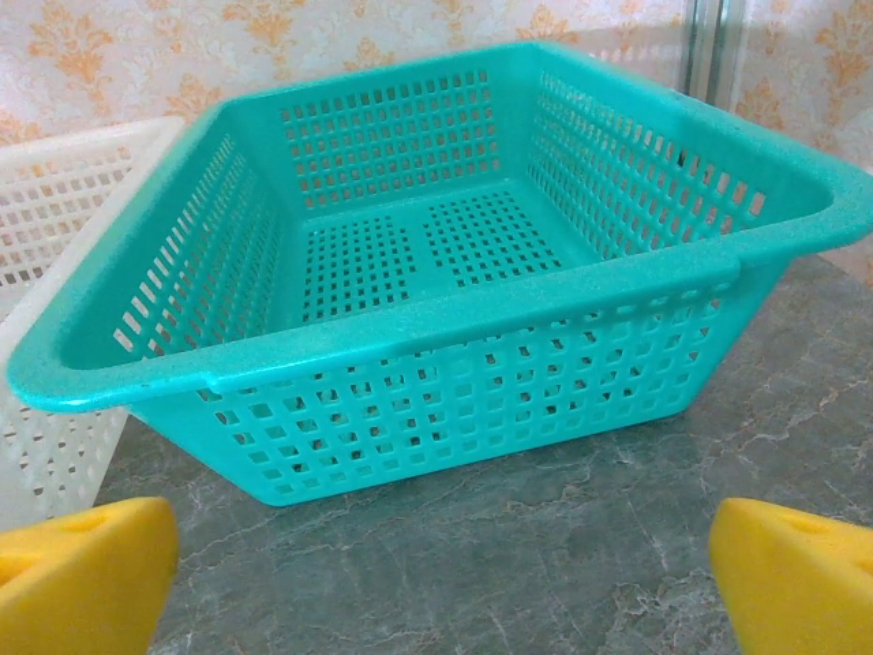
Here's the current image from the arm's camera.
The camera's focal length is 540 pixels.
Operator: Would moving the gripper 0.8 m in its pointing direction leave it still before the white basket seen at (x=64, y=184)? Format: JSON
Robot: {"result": false}
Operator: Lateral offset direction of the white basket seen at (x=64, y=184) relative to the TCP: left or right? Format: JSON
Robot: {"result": "left"}
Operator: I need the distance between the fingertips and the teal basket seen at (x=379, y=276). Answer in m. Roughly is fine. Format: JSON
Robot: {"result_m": 0.28}
